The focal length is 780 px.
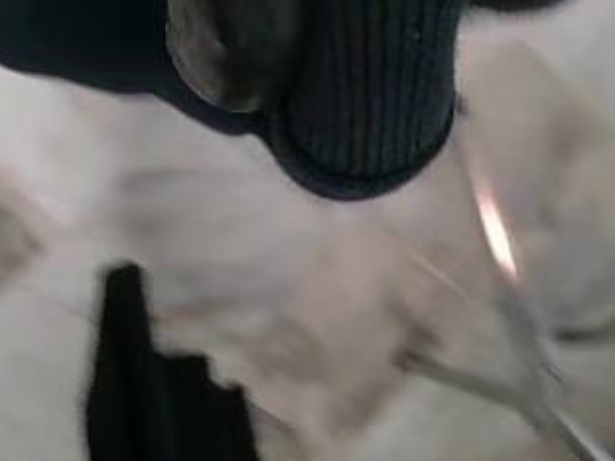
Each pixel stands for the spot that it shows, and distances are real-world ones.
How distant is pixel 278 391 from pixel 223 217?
1.093 feet

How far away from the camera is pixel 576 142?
105.9 cm

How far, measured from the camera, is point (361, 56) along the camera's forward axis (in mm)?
71

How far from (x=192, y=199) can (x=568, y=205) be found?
1.769ft

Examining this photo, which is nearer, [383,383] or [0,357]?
[0,357]

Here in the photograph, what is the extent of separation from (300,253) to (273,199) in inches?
3.80

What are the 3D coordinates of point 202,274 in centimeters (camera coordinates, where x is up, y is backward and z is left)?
(-5.5, -101.0, 13.6)

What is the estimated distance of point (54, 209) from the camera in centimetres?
90.4

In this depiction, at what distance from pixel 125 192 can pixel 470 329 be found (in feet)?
1.93

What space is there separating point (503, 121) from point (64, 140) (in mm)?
539

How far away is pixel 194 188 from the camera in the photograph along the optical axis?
0.93 m

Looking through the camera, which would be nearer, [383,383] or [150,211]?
[150,211]

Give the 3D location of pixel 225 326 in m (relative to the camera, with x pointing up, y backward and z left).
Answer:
(-0.127, -1.075, 0.112)

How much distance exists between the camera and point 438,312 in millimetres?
1178

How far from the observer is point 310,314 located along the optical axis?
1.10 m

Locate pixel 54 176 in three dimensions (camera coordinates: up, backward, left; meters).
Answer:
(0.062, -0.879, 0.288)

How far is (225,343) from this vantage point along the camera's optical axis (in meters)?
1.09

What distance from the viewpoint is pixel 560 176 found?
3.560 ft

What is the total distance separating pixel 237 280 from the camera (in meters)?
1.03

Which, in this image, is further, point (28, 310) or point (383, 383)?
point (383, 383)
